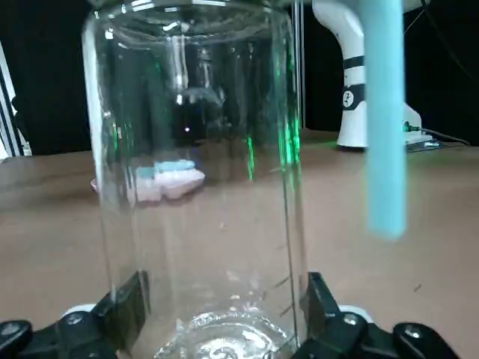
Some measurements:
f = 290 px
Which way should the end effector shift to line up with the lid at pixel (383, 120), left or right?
The lid at pixel (383, 120)? right.
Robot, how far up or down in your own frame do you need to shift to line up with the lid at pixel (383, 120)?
A correction of 8.2 cm up.
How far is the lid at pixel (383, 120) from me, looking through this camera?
I'd say 13.0 cm.
